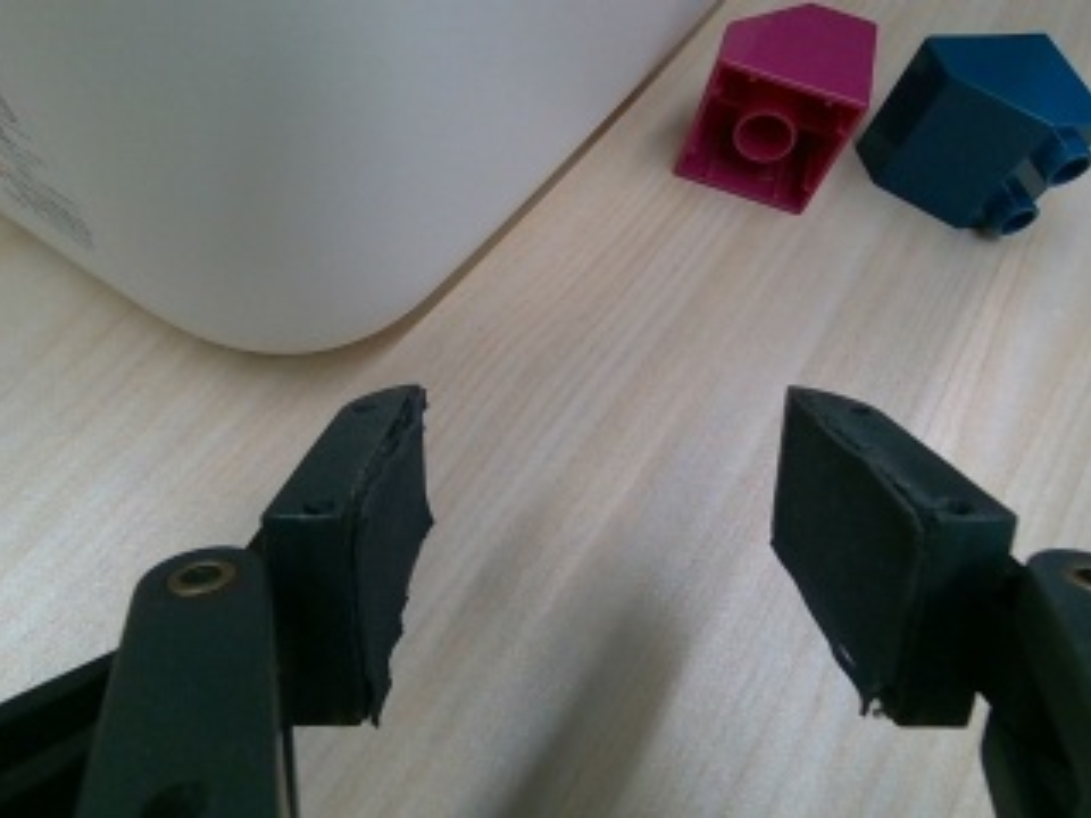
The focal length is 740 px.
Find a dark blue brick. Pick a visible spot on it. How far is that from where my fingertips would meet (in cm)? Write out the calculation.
Where the fingertips would meet: at (604, 458), depth ~ 11.4 cm
Dark blue brick: at (983, 131), depth ~ 16.1 cm
Forward = object depth - fingertip depth = 16.1 - 11.4 = 4.7 cm
Right of the fingertips ~ 8.7 cm
Down from the fingertips ~ -6.8 cm
Total distance = sqrt(forward**2 + right**2 + down**2) = sqrt(4.7**2 + 8.7**2 + (-6.8)**2) = 12.0 cm
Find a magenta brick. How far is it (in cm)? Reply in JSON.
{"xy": [775, 103], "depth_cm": 15.2}
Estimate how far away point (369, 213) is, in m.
0.105
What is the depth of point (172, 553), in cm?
12.0
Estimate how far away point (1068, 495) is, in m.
0.147
